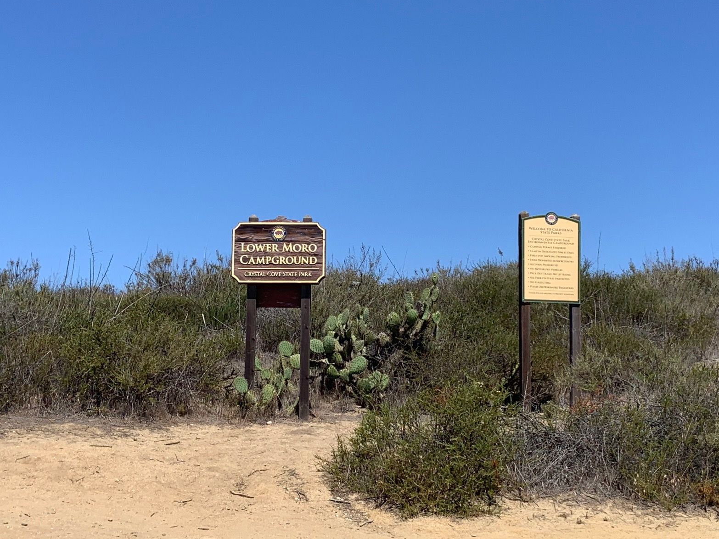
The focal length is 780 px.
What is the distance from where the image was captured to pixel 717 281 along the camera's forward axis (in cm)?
1494

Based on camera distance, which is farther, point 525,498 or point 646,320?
point 646,320

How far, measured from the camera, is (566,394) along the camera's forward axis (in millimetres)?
9854

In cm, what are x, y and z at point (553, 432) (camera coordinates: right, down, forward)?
(174, 146, 697)

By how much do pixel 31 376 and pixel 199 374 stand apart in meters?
1.85

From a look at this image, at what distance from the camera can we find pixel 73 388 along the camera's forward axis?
9140mm

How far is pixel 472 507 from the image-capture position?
619cm

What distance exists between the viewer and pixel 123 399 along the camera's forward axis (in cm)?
917

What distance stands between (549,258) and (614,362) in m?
1.50

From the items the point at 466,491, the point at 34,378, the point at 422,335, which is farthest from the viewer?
the point at 422,335

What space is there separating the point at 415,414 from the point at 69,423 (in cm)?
404

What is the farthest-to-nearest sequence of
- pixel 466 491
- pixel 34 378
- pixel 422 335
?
pixel 422 335 > pixel 34 378 > pixel 466 491

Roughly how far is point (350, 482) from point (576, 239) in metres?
4.65

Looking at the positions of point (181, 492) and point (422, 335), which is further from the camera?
point (422, 335)

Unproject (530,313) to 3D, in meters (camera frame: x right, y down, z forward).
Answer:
(2.68, 0.69, 12.13)

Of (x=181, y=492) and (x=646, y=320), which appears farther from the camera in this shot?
(x=646, y=320)

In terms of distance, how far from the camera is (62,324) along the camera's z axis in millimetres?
11219

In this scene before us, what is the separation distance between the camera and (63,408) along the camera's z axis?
9060mm

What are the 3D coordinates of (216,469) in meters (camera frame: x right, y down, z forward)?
(-1.33, 1.86, 7.38)

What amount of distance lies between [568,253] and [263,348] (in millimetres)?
5215

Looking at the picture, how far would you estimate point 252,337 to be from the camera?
999 cm

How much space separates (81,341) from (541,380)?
5.68 metres

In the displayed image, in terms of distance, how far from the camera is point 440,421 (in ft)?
21.6
